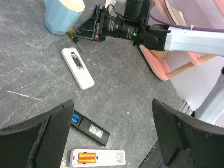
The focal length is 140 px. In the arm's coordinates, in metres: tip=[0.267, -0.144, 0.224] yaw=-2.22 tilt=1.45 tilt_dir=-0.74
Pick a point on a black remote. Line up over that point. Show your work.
Black remote: at (93, 131)
Spot straight below the gripper: (52, 135)
Offset right in the picture ≈ 0.093 m
Offset up in the picture ≈ 0.020 m
Picture right, in the arm's axes = (cos(yaw), sin(yaw)) = (cos(-2.22), sin(-2.22)) = (-0.605, -0.797)
Picture up, in the arm's axes = (-sin(yaw), cos(yaw)) = (0.797, -0.605)
Move = offset right * picture right + offset up * picture up = 0.093 * (-0.605, -0.797) + 0.020 * (0.797, -0.605) = (-0.040, -0.086) m
Goal = tip + move = (0.267, -0.144) + (-0.040, -0.086) = (0.227, -0.230) m
Distance to move = sqrt((-0.040)^2 + (-0.086)^2) = 0.095 m
Lined up before the move (within 0.02 m)? 0.095 >= 0.02, so no
